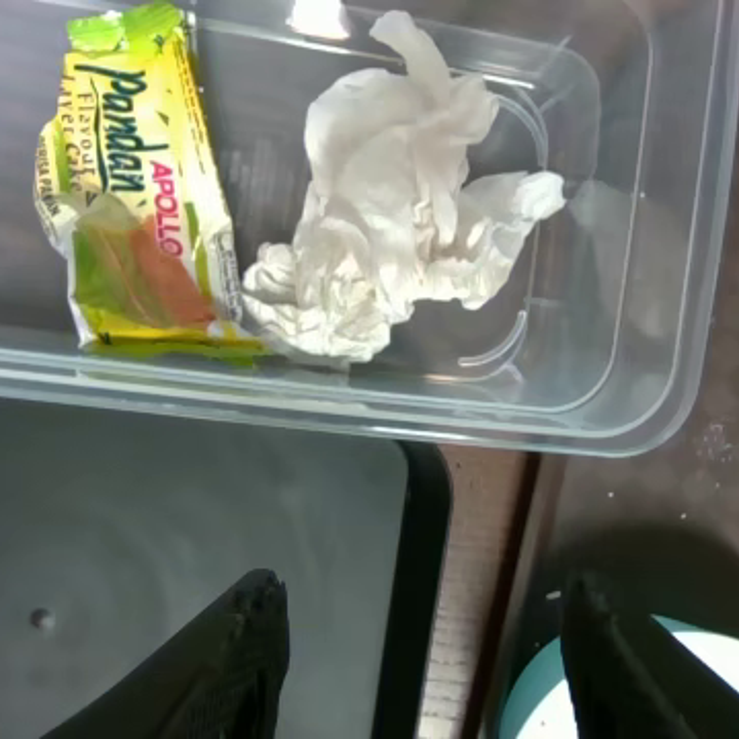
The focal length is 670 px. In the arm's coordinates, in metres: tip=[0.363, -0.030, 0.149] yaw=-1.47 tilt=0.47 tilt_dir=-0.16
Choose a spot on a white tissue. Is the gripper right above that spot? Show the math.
White tissue: at (409, 237)
Where the gripper would land: (365, 457)
Error right in the picture ~ 0.010 m
Error up in the picture ~ 0.073 m
Picture right, in the arm's axes = (cos(yaw), sin(yaw)) = (cos(-1.47), sin(-1.47)) = (0.101, -0.995)
Picture up, in the arm's axes = (-sin(yaw), cos(yaw)) = (0.995, 0.101)
Move = error right * picture right + error up * picture up = 0.010 * (0.101, -0.995) + 0.073 * (0.995, 0.101) = (0.074, -0.003) m
Target = tip + move = (0.363, -0.030) + (0.074, -0.003) = (0.437, -0.033) m
Length of the move = sqrt(0.074**2 + (-0.003)**2) = 0.074 m
Lined up (within 0.02 m)? 0.074 >= 0.02, so no
